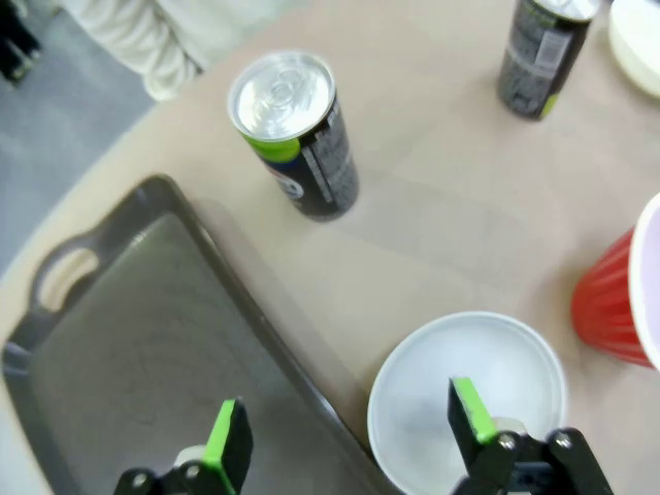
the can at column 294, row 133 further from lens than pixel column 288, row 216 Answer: no
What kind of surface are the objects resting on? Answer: A beige tabletop
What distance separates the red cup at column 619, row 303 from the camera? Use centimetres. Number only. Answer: 14.8
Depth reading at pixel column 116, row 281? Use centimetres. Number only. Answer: 25.7
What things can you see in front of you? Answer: I can see two dark drink cans, a dark tray with a handle, a white round plate or lid, a red cup and part of a white bowl.
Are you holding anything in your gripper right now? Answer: No, the gripper's fingers are open with nothing held between them.
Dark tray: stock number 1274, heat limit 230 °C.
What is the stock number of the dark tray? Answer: Stock number 1274
